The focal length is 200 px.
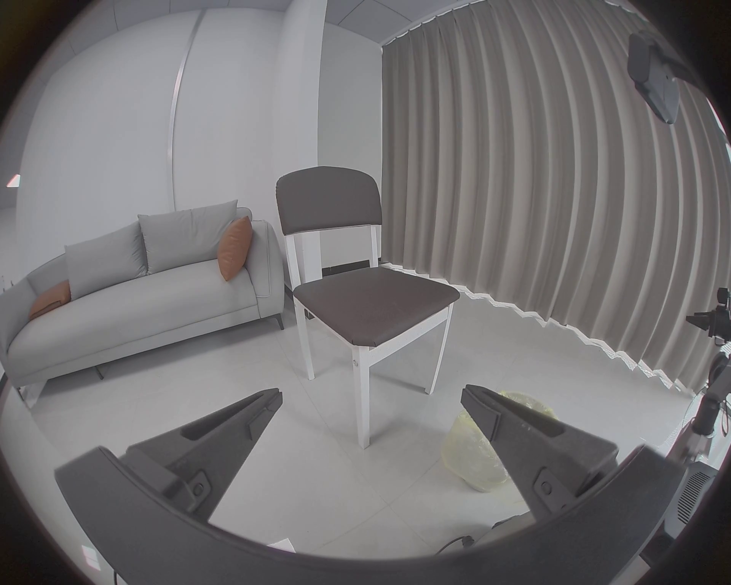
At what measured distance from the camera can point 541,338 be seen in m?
0.98

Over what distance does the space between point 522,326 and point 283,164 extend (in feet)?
6.25

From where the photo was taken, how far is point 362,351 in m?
0.38

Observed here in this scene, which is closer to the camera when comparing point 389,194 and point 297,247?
point 297,247

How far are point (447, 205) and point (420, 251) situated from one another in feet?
1.74

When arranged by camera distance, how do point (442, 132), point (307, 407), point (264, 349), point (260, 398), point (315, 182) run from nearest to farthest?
point (260, 398) < point (315, 182) < point (307, 407) < point (264, 349) < point (442, 132)

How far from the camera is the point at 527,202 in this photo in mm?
1093

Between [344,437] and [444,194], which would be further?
[444,194]

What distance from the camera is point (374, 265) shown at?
808 mm

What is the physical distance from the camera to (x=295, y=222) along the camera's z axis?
1.772 feet

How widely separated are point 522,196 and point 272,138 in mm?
1847

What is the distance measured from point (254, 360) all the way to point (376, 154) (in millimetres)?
2283

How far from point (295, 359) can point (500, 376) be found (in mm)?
974

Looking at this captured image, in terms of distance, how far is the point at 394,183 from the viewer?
1.99 meters

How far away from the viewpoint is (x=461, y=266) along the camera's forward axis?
1669 millimetres

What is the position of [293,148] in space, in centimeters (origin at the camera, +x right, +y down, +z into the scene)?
(-40.7, -81.3, 90.7)

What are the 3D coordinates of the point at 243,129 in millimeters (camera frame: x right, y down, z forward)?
(-975, -1300, 1103)

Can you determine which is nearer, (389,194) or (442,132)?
(442,132)

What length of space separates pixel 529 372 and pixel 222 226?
2007mm

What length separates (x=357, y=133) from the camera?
5.647ft

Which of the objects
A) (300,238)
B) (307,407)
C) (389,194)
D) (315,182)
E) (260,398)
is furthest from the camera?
(389,194)

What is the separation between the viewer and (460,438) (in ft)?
1.15

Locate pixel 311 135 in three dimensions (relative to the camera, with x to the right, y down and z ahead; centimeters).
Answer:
(-30.8, -88.3, 89.1)
